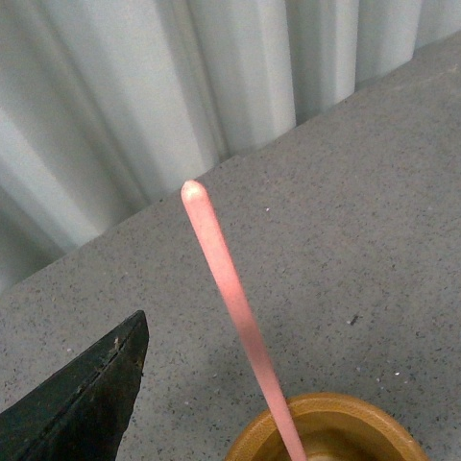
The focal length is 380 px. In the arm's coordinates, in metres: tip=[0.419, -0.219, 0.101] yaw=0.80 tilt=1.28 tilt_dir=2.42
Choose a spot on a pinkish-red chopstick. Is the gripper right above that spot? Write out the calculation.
Pinkish-red chopstick: at (200, 208)
Spot straight below the gripper: (317, 410)
Gap right in the picture ≈ -0.024 m
Gap up in the picture ≈ 0.027 m
Picture right, in the arm's axes = (cos(yaw), sin(yaw)) = (cos(0.80), sin(0.80)) = (0.697, 0.717)
Picture up, in the arm's axes = (-sin(yaw), cos(yaw)) = (-0.717, 0.697)
Move = gap right × picture right + gap up × picture up = -0.024 × (0.697, 0.717) + 0.027 × (-0.717, 0.697) = (-0.036, 0.002) m
Goal = tip + move = (0.419, -0.219) + (-0.036, 0.002) = (0.383, -0.217) m
Distance to move = √((-0.036)² + 0.002²) = 0.036 m
Lined up (within 0.02 m)? 0.036 ≥ 0.02, so no
